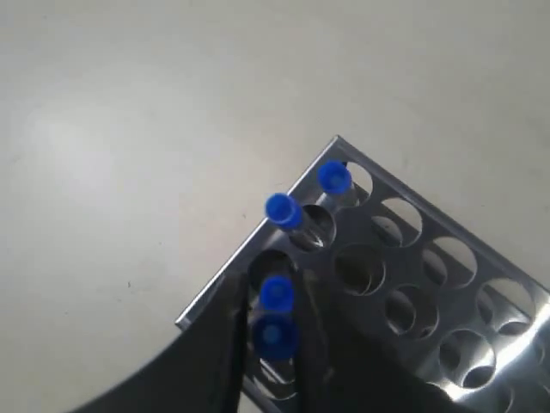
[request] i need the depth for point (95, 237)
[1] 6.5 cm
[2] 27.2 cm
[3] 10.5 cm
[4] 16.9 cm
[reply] [2] 27.2 cm
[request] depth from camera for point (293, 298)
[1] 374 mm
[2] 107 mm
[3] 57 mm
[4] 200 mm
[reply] [2] 107 mm
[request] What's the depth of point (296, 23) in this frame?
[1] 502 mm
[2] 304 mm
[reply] [2] 304 mm
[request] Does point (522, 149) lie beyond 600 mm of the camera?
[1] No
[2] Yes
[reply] [1] No
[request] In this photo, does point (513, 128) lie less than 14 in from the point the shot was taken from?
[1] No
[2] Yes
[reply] [2] Yes
